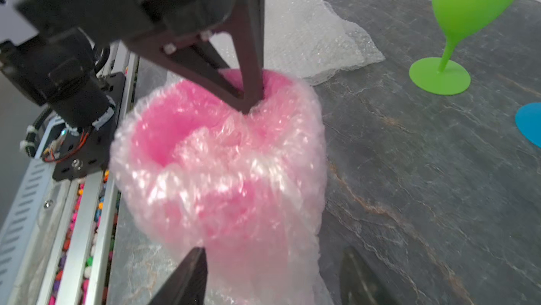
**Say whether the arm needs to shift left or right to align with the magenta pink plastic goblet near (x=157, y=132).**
left

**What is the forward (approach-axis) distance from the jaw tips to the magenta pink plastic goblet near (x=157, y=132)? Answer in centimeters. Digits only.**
5.0

